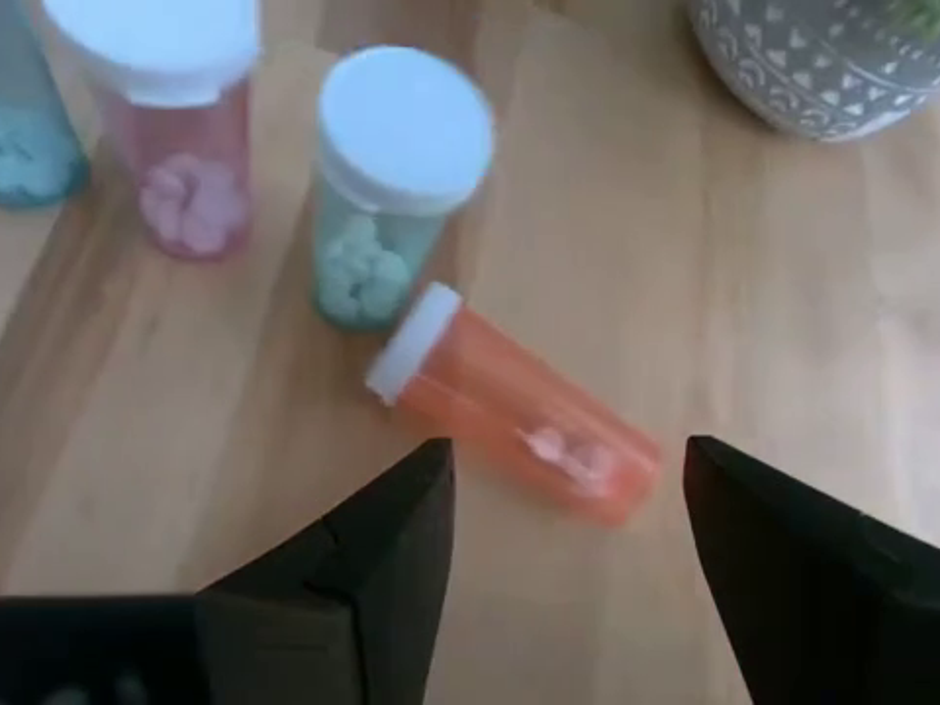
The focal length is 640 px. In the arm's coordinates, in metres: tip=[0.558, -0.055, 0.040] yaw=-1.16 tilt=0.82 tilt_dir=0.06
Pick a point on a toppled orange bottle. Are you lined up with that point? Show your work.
Toppled orange bottle: pixel (517, 410)
Going straight down, the gripper lands at: (506, 498)
Error right in the picture ≈ -0.001 m
Error up in the picture ≈ 0.018 m
Picture right, in the arm's axes = (cos(yaw), sin(yaw)) = (cos(-1.16), sin(-1.16)) = (0.399, -0.917)
Picture up, in the arm's axes = (-sin(yaw), cos(yaw)) = (0.917, 0.399)
Move = error right · picture right + error up · picture up = -0.001 · (0.399, -0.917) + 0.018 · (0.917, 0.399) = (0.016, 0.008) m
Goal = tip + move = (0.558, -0.055) + (0.016, 0.008) = (0.574, -0.047) m
Distance to move = √(0.016² + 0.008²) = 0.018 m
Lined up (within 0.02 m)? 0.018 < 0.02, so yes
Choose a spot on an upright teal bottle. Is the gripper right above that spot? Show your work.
Upright teal bottle: pixel (378, 187)
Going straight down, the gripper lands at: (506, 498)
Error right in the picture ≈ -0.040 m
Error up in the picture ≈ 0.031 m
Picture right, in the arm's axes = (cos(yaw), sin(yaw)) = (cos(-1.16), sin(-1.16)) = (0.399, -0.917)
Picture up, in the arm's axes = (-sin(yaw), cos(yaw)) = (0.917, 0.399)
Move = error right · picture right + error up · picture up = -0.040 · (0.399, -0.917) + 0.031 · (0.917, 0.399) = (0.012, 0.049) m
Goal = tip + move = (0.558, -0.055) + (0.012, 0.049) = (0.570, -0.006) m
Distance to move = √(0.012² + 0.049²) = 0.050 m
Lined up (within 0.02 m)? 0.050 ≥ 0.02, so no
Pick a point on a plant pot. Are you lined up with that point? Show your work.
Plant pot: pixel (821, 57)
Going straight down, the gripper lands at: (506, 498)
Error right in the picture ≈ 0.077 m
Error up in the picture ≈ 0.119 m
Picture right, in the arm's axes = (cos(yaw), sin(yaw)) = (cos(-1.16), sin(-1.16)) = (0.399, -0.917)
Picture up, in the arm's axes = (-sin(yaw), cos(yaw)) = (0.917, 0.399)
Move = error right · picture right + error up · picture up = 0.077 · (0.399, -0.917) + 0.119 · (0.917, 0.399) = (0.140, -0.023) m
Goal = tip + move = (0.558, -0.055) + (0.140, -0.023) = (0.698, -0.078) m
Distance to move = √(0.140² + (-0.023)²) = 0.142 m
Lined up (within 0.02 m)? 0.142 ≥ 0.02, so no
